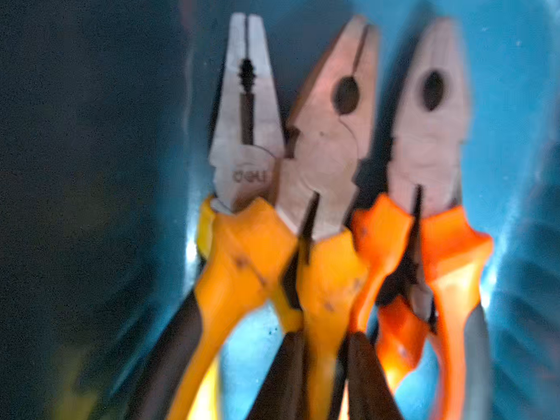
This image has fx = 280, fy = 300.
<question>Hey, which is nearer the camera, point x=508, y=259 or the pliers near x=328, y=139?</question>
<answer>The pliers near x=328, y=139 is in front.</answer>
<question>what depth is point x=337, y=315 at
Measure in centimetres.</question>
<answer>The camera is 7.9 centimetres from point x=337, y=315.</answer>
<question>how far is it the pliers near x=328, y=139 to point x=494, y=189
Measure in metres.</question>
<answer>My estimate is 0.077 metres.</answer>
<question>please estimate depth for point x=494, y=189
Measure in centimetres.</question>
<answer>10.2 centimetres, roughly.</answer>
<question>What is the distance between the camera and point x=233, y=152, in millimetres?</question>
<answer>82 millimetres or so.</answer>
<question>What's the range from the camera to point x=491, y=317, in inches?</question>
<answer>It's roughly 4.5 inches from the lens.</answer>
